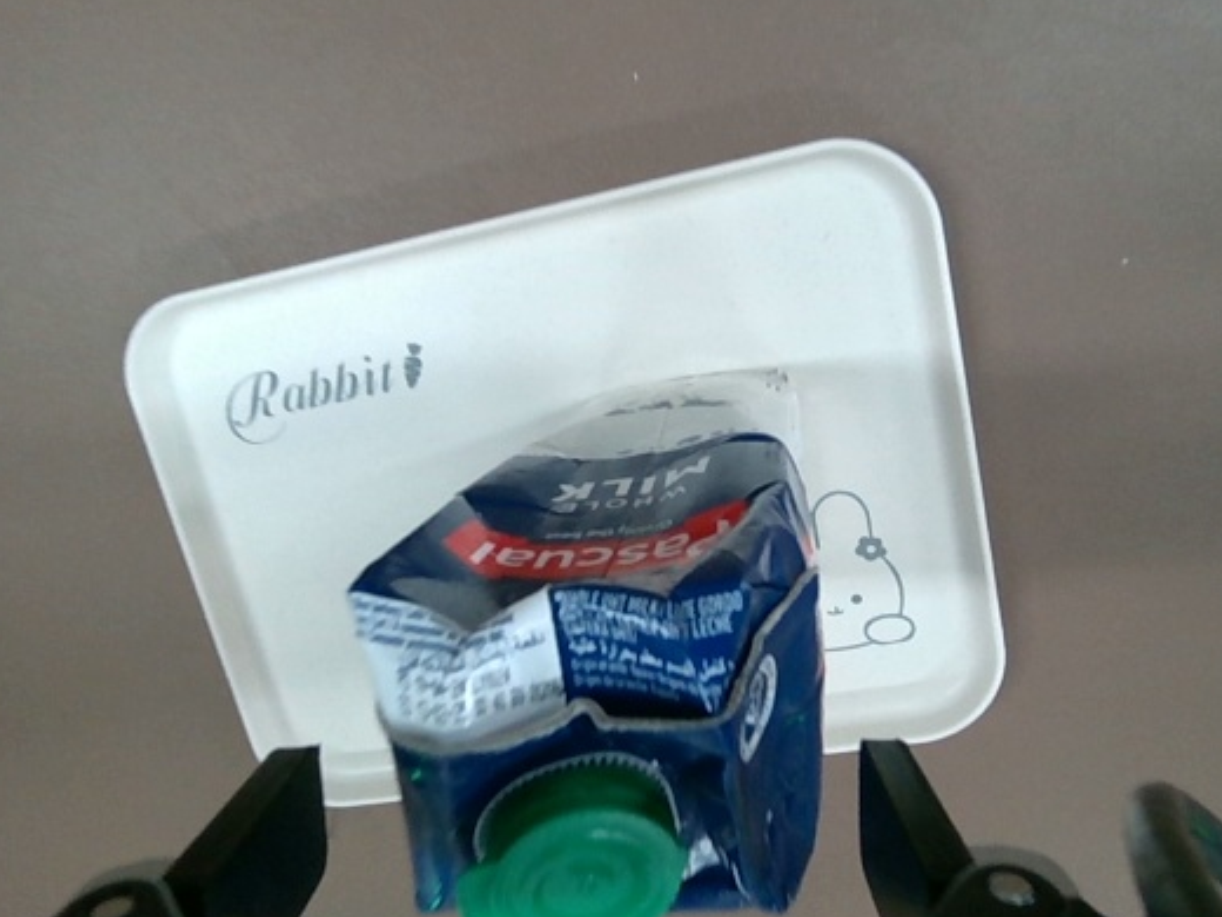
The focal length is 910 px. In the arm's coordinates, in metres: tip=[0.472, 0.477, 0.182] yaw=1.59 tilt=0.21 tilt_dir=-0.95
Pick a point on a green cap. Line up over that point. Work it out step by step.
Green cap: pixel (581, 871)
Going straight down, the gripper lands at: (591, 758)
Gap right in the image ≈ 0.005 m
Gap up in the image ≈ 0.001 m
Image right, in the arm's axes = (cos(yaw), sin(yaw)) = (cos(1.59), sin(1.59)) = (-0.019, 1.000)
Image up, in the arm's axes = (-sin(yaw), cos(yaw)) = (-1.000, -0.019)
Move = gap right × image right + gap up × image up = 0.005 × (-0.019, 1.000) + 0.001 × (-1.000, -0.019) = (-0.001, 0.005) m
New position = tip + move = (0.472, 0.477) + (-0.001, 0.005) = (0.471, 0.482) m
Length of the move = √((-0.001)² + 0.005²) = 0.005 m
Lined up before moving (within 0.02 m)? 0.005 < 0.02, so yes
